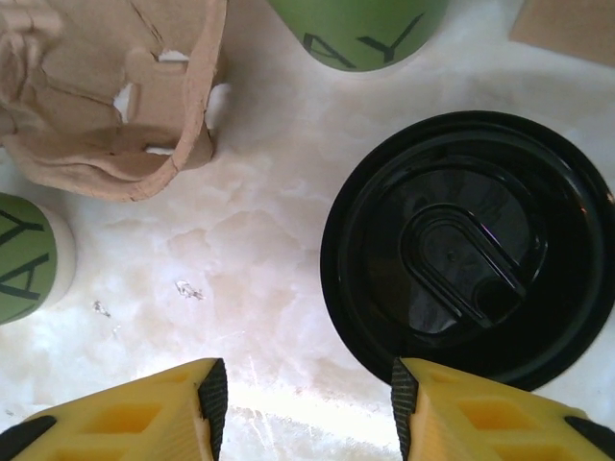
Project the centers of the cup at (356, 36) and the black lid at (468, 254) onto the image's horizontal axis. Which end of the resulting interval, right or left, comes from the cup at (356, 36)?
left
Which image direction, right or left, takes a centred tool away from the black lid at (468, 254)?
left
